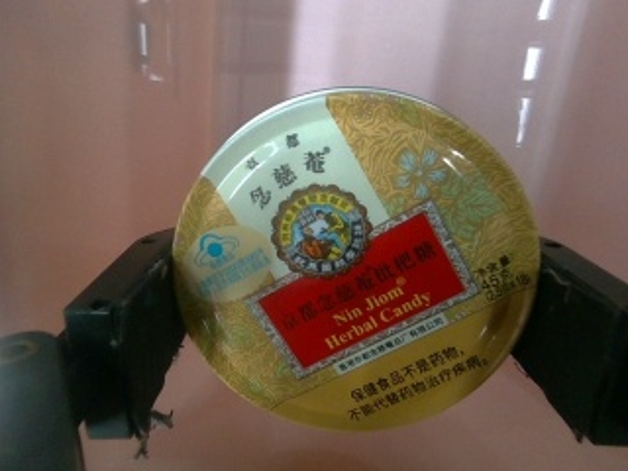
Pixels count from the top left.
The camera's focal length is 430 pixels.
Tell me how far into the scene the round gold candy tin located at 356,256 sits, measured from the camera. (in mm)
Approx. 77 mm.
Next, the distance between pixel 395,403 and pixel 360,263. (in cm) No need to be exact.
Approx. 3 cm.
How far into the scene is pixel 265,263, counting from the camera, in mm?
Approx. 78 mm.
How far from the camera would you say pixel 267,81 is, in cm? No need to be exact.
Approx. 18 cm.
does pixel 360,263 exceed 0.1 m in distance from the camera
No.
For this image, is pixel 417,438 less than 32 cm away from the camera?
Yes.
